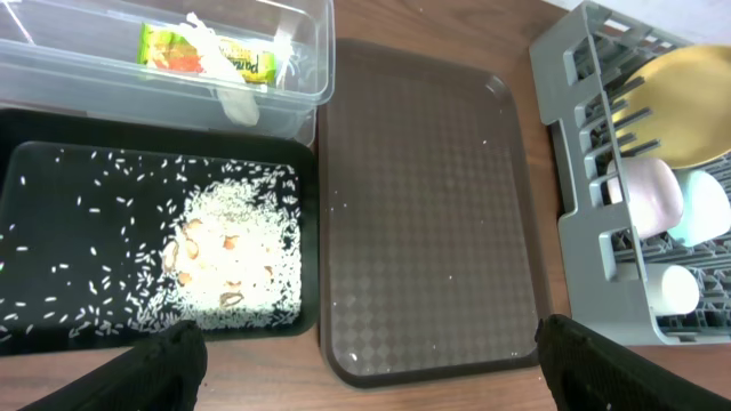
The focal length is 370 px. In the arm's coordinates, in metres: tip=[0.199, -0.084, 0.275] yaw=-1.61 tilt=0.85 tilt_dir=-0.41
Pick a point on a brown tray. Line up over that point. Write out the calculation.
Brown tray: at (435, 290)
Where the gripper would land: (248, 329)
Error right in the picture ≈ 0.201 m
Error up in the picture ≈ 0.044 m
Picture right, in the arm's axes = (cos(yaw), sin(yaw)) = (cos(-1.61), sin(-1.61)) = (-0.039, -0.999)
Picture up, in the arm's axes = (-sin(yaw), cos(yaw)) = (0.999, -0.039)
Move = error right × picture right + error up × picture up = 0.201 × (-0.039, -0.999) + 0.044 × (0.999, -0.039) = (0.036, -0.203) m
Target = tip + move = (0.199, -0.084) + (0.036, -0.203) = (0.235, -0.287) m
Distance to move = √(0.036² + (-0.203)²) = 0.206 m
Lined up already (within 0.02 m)? 0.206 ≥ 0.02, so no
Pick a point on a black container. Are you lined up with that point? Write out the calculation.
Black container: at (29, 127)
Where the gripper would land: (248, 329)
Error right in the picture ≈ -0.195 m
Error up in the picture ≈ 0.158 m
Picture right, in the arm's axes = (cos(yaw), sin(yaw)) = (cos(-1.61), sin(-1.61)) = (-0.039, -0.999)
Picture up, in the arm's axes = (-sin(yaw), cos(yaw)) = (0.999, -0.039)
Move = error right × picture right + error up × picture up = -0.195 × (-0.039, -0.999) + 0.158 × (0.999, -0.039) = (0.165, 0.189) m
Target = tip + move = (0.199, -0.084) + (0.165, 0.189) = (0.364, 0.105) m
Distance to move = √(0.165² + 0.189²) = 0.251 m
Lined up (within 0.02 m)? 0.251 ≥ 0.02, so no
